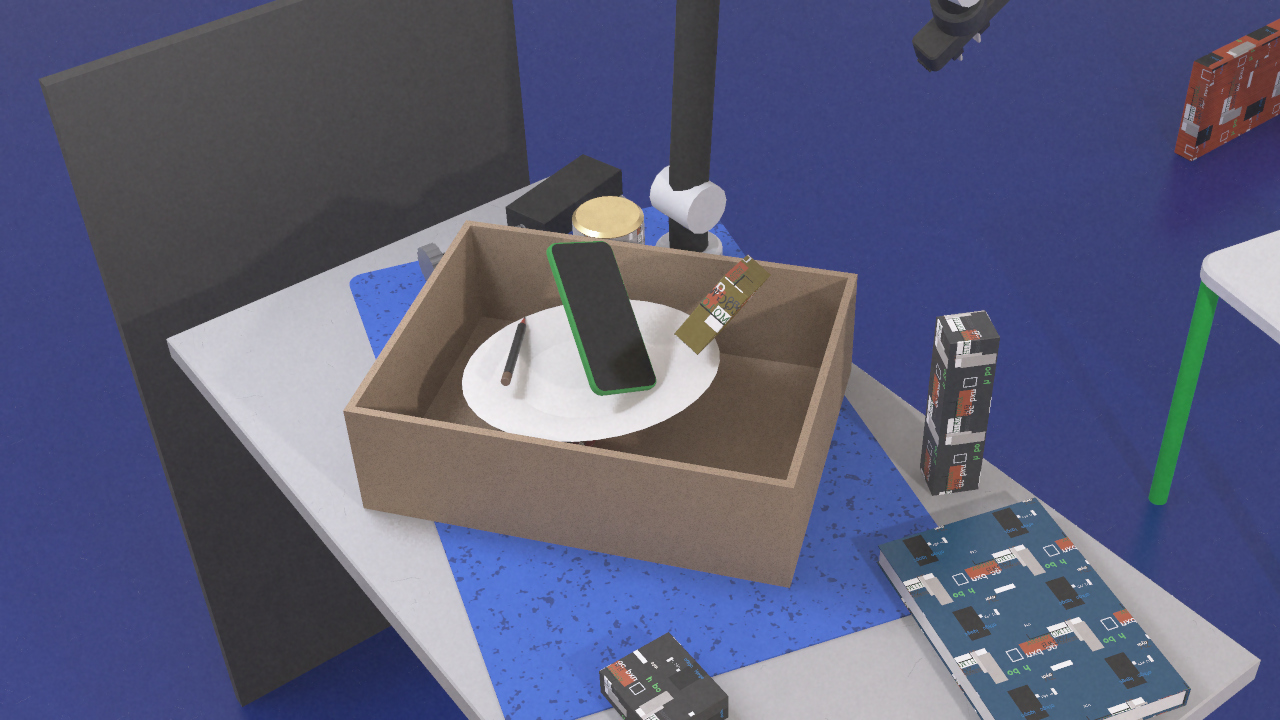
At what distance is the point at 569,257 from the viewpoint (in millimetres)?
1427

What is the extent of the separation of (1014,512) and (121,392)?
186.8 centimetres

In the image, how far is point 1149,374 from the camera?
105.98 inches

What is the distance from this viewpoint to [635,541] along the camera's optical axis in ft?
4.45

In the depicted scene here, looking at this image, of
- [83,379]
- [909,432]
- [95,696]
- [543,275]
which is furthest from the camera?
[83,379]

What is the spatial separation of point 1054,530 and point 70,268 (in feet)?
7.48

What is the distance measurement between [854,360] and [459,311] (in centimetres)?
130.5

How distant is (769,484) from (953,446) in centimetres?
21.1

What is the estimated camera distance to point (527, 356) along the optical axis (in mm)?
1493

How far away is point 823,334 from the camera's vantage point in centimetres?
152.9

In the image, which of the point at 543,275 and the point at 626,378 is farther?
the point at 543,275

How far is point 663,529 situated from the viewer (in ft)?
4.38

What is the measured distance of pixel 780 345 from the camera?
5.095 feet

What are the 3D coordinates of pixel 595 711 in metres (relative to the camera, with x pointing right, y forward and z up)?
(-0.036, 1.244, -0.282)

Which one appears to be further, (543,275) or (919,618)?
(543,275)

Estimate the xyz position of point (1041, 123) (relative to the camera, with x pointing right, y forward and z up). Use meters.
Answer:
(0.864, 3.337, 0.509)

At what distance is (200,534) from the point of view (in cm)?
199.6

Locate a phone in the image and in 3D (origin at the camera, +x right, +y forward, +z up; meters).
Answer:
(601, 317), at (-0.035, 1.419, 0.039)
